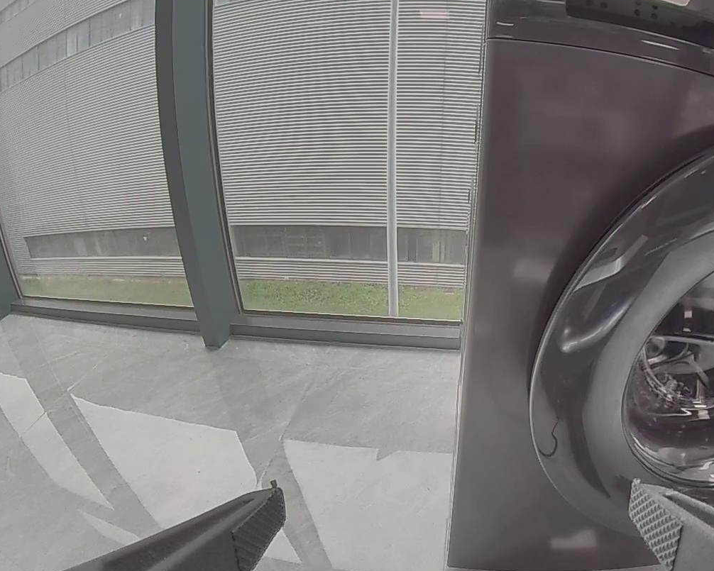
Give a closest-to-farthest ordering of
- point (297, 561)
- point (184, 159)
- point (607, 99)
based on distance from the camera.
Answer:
point (607, 99), point (297, 561), point (184, 159)

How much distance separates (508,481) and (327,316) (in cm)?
93.9

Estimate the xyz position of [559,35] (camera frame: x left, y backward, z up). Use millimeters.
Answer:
(-125, -195, 172)

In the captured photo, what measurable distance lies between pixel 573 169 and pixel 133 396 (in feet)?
3.995

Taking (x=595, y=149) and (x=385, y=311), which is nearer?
(x=595, y=149)

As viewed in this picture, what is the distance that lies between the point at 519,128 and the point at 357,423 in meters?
0.789

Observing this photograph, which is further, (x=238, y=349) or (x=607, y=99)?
(x=238, y=349)

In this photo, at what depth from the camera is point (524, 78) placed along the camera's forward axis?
0.215 metres

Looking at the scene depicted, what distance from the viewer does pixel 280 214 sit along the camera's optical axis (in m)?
1.153

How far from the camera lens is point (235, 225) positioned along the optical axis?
3.970 ft

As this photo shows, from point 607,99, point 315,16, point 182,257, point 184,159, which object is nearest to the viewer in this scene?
point 607,99

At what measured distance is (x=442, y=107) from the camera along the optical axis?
899 millimetres

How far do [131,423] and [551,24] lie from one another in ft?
3.831

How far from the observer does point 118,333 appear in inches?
54.71

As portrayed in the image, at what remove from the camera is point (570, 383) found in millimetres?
264

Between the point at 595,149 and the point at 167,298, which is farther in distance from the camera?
the point at 167,298

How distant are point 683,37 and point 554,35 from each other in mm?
96

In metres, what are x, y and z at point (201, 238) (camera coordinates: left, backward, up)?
(0.478, -1.125, 0.143)

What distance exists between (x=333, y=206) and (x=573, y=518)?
3.171 feet

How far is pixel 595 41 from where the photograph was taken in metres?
0.188

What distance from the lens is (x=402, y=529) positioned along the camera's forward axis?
0.596 metres

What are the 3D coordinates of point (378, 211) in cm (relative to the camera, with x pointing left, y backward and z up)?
(-5.8, -106.7, 21.4)

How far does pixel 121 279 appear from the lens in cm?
141.6
